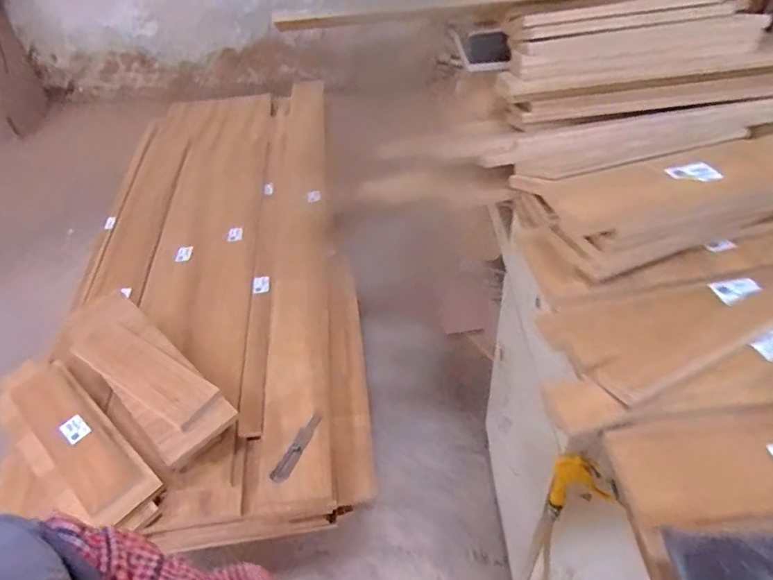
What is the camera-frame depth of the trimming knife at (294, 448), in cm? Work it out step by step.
Edges: (320, 414), (274, 482)
Physical size across the view ≈ 16.4 cm
Size in the image = √((320 − 274)² + (482 − 414)²) = 82 px
Focal length ≈ 520 px
Distance from the camera = focal length × physical size / size in the image = 520 × 16.4 / 82 = 104.0 cm
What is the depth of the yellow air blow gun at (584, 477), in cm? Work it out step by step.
Edges: (546, 498), (616, 498)
Physical size across the view ≈ 10.2 cm
Size in the image = 616 − 546 = 70 px
Distance from the camera = focal length × physical size / size in the image = 520 × 10.2 / 70 = 75.8 cm
